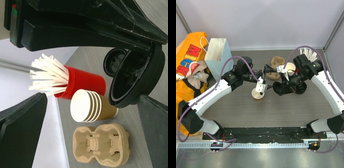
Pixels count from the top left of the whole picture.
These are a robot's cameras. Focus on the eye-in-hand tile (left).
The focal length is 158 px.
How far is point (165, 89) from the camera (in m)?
0.395
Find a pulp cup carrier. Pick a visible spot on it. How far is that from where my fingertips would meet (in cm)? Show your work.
Where the fingertips would meet: pixel (91, 97), depth ≈ 14.9 cm
Pulp cup carrier: pixel (101, 146), depth ≈ 44.9 cm
Forward = object depth - fingertip depth = 44.9 - 14.9 = 30.0 cm
Right of the fingertips ≈ 2.0 cm
Down from the fingertips ≈ 17.5 cm
Total distance = sqrt(forward^2 + right^2 + down^2) = sqrt(30.0^2 + 2.0^2 + 17.5^2) = 34.8 cm
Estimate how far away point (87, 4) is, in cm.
11.0
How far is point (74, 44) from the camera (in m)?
0.133
